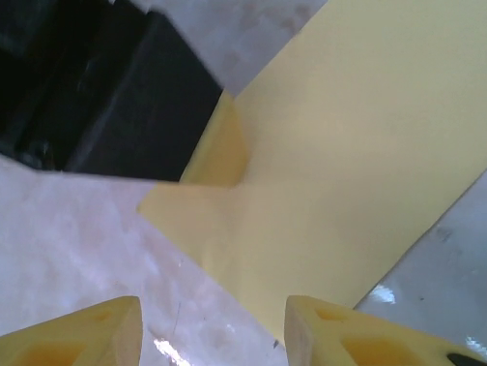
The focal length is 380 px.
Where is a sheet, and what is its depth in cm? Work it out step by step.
Pixel: (366, 128)
Edge pixels: (293, 39), (458, 198)
Apparent span = sqrt((458 - 293)^2 + (198 - 39)^2) = 229 px
Physical span ≈ 11.8 cm
Distance from the camera = focal length * physical span / apparent span = 380 * 11.8 / 229 = 19.6 cm
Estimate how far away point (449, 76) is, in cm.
17.3
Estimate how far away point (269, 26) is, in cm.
22.7
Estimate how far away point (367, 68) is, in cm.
19.1
